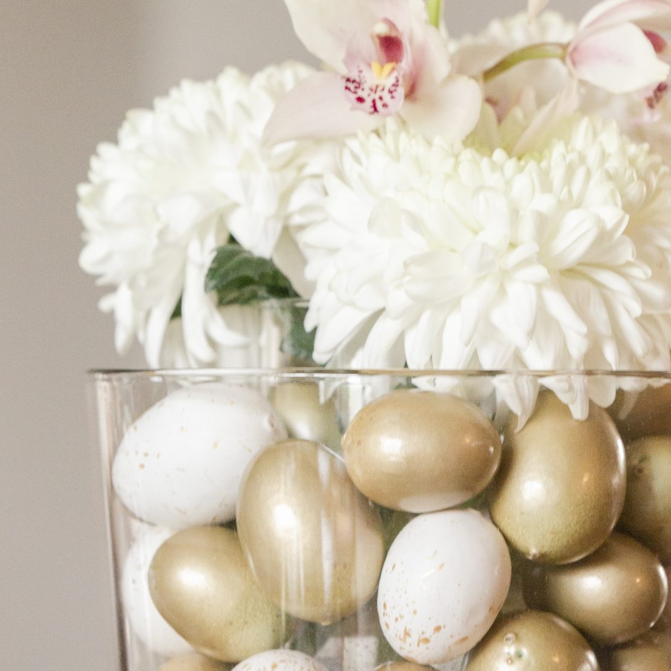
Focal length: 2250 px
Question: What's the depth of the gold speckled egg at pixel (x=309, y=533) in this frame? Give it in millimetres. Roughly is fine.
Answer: 657

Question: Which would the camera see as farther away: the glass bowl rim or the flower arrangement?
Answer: flower arrangement

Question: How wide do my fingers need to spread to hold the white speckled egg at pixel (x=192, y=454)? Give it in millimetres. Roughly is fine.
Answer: 40

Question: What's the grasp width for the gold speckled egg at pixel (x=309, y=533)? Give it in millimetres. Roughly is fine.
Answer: 39

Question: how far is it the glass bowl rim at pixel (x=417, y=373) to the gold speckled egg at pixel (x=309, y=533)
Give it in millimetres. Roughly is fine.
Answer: 57

